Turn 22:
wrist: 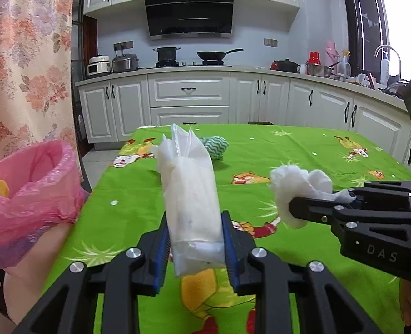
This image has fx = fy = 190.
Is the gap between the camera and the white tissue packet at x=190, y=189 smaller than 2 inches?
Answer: No
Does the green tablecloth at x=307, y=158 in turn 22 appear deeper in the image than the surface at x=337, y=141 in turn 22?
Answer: No
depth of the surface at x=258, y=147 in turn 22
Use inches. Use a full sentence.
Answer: Measured from the camera, the surface at x=258, y=147 in turn 22 is 16.3 inches away.
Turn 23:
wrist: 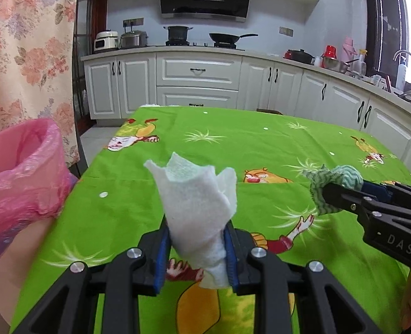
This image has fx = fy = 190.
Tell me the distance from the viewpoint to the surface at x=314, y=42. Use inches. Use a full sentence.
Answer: The range from the camera to the surface at x=314, y=42 is 59.0 inches.
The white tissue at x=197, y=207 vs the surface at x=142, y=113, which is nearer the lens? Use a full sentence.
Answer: Between the white tissue at x=197, y=207 and the surface at x=142, y=113, the one more in the foreground is the white tissue at x=197, y=207.
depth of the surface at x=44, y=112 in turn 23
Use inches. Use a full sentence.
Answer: Looking through the camera, the surface at x=44, y=112 in turn 23 is about 15.6 inches away.
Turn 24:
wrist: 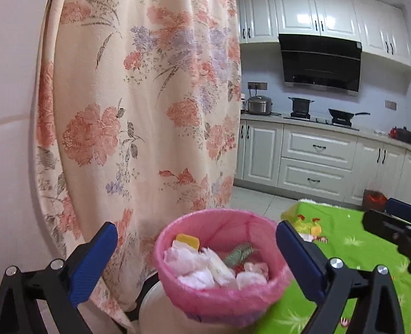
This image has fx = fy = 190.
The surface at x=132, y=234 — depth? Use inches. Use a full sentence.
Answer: Seen from the camera, the surface at x=132, y=234 lies at a depth of 14.7 inches.
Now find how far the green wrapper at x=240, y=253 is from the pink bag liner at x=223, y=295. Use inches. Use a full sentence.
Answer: Taking depth into account, the pink bag liner at x=223, y=295 and the green wrapper at x=240, y=253 are 7.7 inches apart.
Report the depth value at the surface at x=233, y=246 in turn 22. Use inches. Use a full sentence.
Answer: Measured from the camera, the surface at x=233, y=246 in turn 22 is 3.3 inches away.
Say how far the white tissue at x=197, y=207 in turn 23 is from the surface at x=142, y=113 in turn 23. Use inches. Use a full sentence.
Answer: Measured point to point, the white tissue at x=197, y=207 in turn 23 and the surface at x=142, y=113 in turn 23 are 16.2 inches apart.
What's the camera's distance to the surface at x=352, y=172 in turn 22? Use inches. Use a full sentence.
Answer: From the lens, the surface at x=352, y=172 in turn 22 is about 12.7 inches away.
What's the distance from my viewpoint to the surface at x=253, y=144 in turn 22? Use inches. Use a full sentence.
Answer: The estimated depth of the surface at x=253, y=144 in turn 22 from the camera is 16.9 inches.
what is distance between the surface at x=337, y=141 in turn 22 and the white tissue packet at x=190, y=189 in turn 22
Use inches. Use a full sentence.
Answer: The distance from the surface at x=337, y=141 in turn 22 to the white tissue packet at x=190, y=189 in turn 22 is 22.0 inches.
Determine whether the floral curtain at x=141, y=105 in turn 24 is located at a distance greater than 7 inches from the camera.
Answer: Yes
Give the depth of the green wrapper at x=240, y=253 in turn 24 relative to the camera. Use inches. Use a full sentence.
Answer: The camera depth at the green wrapper at x=240, y=253 in turn 24 is 15.2 inches.
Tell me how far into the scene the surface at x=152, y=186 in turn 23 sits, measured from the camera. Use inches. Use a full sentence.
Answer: The surface at x=152, y=186 in turn 23 is at a depth of 9.0 inches.
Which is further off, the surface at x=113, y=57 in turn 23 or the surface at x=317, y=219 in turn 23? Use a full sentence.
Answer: Looking at the surface at x=113, y=57 in turn 23 and the surface at x=317, y=219 in turn 23, the one further back is the surface at x=113, y=57 in turn 23.
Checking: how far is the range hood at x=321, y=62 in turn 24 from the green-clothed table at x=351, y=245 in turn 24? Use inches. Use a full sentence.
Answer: In the real scene, the range hood at x=321, y=62 in turn 24 and the green-clothed table at x=351, y=245 in turn 24 are separated by 76.3 inches, point to point.
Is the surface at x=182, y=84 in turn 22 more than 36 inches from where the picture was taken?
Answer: Yes
